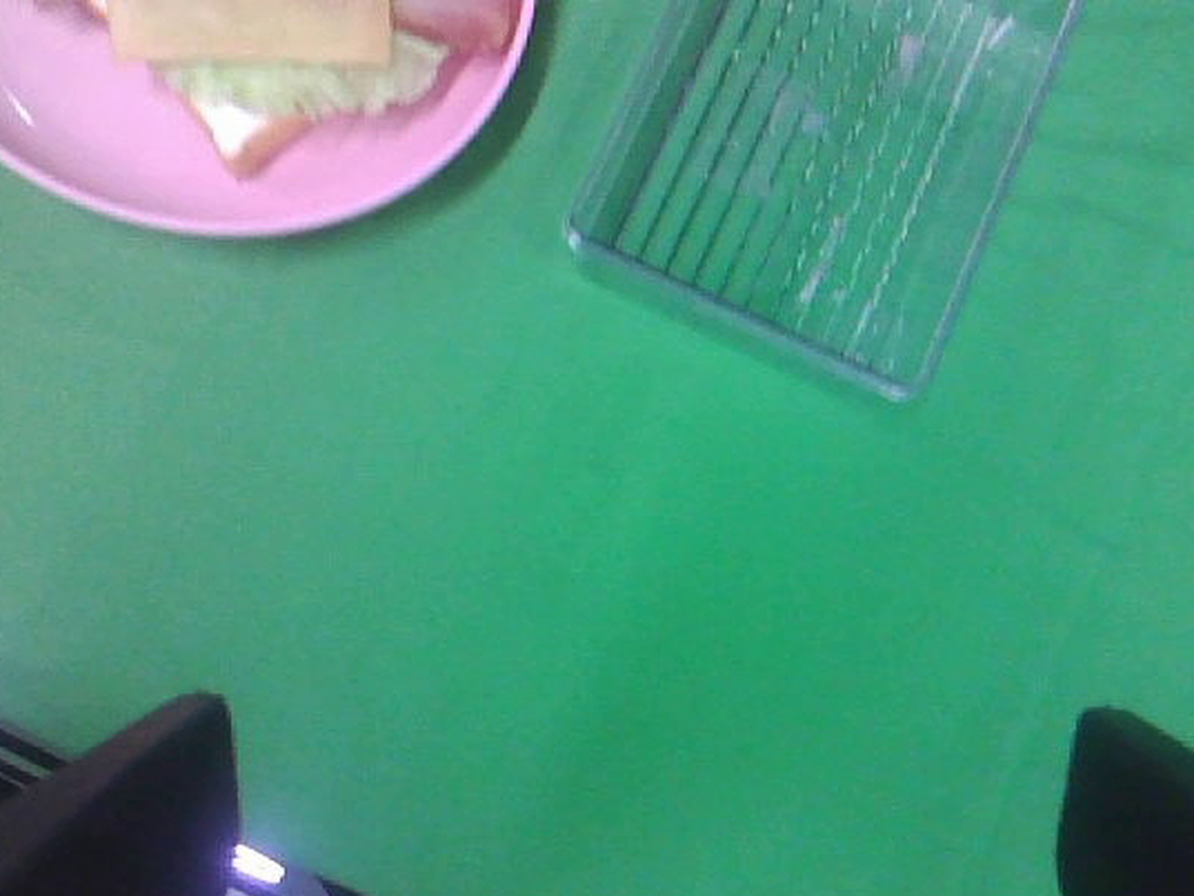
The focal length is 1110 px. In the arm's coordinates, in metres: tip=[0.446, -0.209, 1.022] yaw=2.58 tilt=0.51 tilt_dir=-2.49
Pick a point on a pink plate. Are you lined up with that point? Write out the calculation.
Pink plate: at (85, 123)
Where the gripper would land: (492, 664)
Error right in the image: about -0.135 m
Error up in the image: about 0.177 m
Image right, in the arm's axes = (cos(yaw), sin(yaw)) = (cos(2.58), sin(2.58)) = (-0.846, 0.533)
Image up, in the arm's axes = (-sin(yaw), cos(yaw)) = (-0.533, -0.846)
Move = error right * image right + error up * image up = -0.135 * (-0.846, 0.533) + 0.177 * (-0.533, -0.846) = (0.020, -0.222) m
New position = tip + move = (0.446, -0.209) + (0.020, -0.222) = (0.466, -0.431) m
Length of the move = sqrt(0.020^2 + (-0.222)^2) = 0.223 m
Lined up (within 0.02 m)? 0.223 >= 0.02, so no
